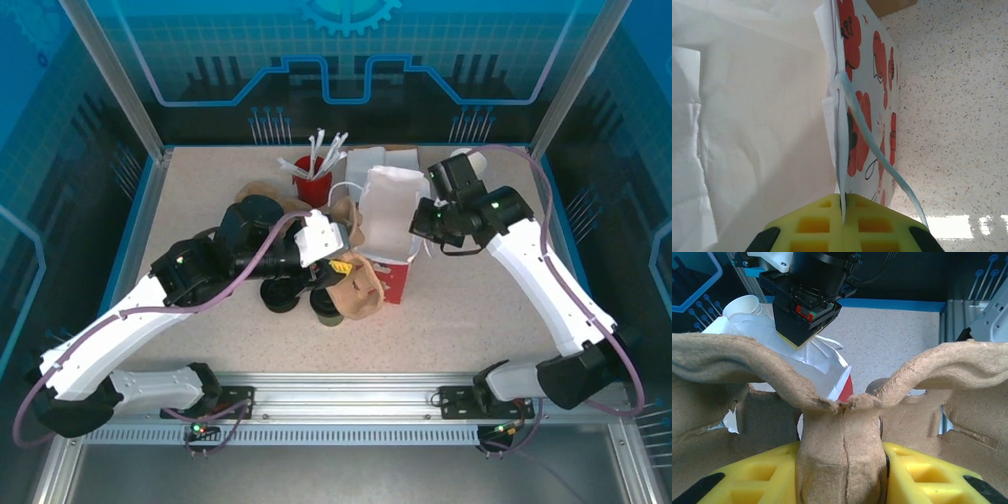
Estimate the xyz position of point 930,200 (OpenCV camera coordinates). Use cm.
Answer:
(13.4, 10.8, 30.5)

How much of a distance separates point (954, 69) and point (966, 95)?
4.0 centimetres

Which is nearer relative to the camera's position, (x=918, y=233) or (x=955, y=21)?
(x=918, y=233)

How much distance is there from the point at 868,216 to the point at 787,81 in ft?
0.979

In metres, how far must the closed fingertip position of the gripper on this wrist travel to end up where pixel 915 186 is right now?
0.253

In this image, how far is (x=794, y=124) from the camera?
33.7 centimetres

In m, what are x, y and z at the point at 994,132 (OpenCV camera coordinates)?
(0.208, 0.006, 0.274)

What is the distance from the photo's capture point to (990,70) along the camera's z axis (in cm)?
27.4

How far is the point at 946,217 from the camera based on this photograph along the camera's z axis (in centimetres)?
29.8

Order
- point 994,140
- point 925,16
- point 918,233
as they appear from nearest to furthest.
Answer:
1. point 918,233
2. point 994,140
3. point 925,16

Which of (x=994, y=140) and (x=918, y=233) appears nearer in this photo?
(x=918, y=233)

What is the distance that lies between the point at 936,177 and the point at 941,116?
0.090 metres

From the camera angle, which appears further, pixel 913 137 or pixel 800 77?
pixel 800 77

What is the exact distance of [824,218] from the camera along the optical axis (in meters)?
0.070

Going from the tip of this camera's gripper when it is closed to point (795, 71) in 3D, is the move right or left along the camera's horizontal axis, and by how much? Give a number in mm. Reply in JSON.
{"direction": "left", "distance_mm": 75}

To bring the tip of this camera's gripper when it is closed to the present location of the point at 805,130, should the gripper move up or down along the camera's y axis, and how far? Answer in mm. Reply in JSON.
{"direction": "up", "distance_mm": 30}

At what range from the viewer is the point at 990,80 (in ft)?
0.902

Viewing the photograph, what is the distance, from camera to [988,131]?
0.277 metres

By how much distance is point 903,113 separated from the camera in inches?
12.50

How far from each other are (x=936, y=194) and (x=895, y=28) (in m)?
0.260

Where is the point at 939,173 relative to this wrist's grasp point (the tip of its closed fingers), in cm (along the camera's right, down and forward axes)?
(14.4, 3.2, 20.7)

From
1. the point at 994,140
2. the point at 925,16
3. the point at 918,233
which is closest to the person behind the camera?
the point at 918,233

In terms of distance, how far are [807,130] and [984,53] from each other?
0.279 m

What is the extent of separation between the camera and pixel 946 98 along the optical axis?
295mm

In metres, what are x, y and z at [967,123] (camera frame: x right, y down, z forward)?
(0.178, -0.007, 0.286)

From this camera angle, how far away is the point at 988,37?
0.901ft
